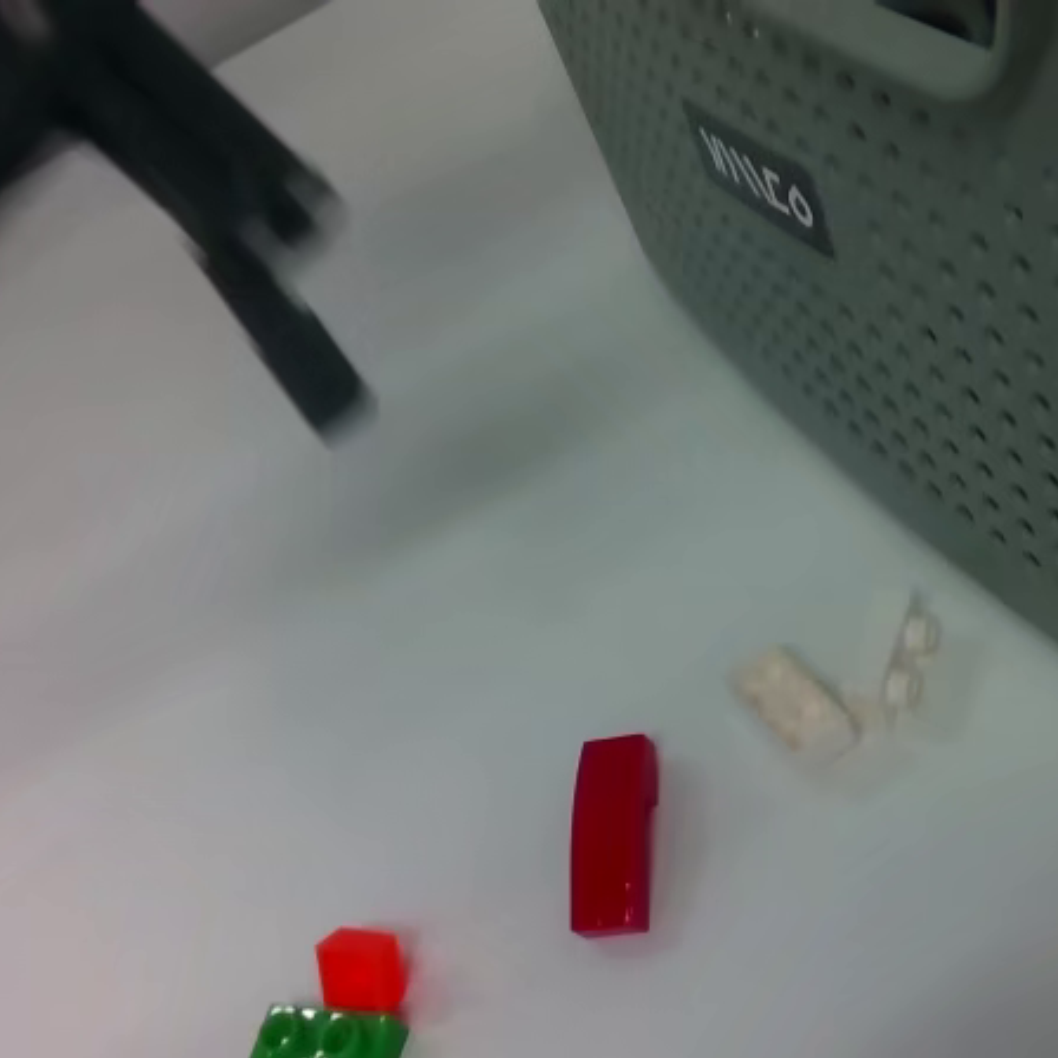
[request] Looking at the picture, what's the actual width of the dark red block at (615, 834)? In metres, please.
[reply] 0.018
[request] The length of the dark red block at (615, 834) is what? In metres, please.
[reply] 0.046
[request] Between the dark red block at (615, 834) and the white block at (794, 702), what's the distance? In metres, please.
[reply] 0.052
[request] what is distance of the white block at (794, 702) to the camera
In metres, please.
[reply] 0.333
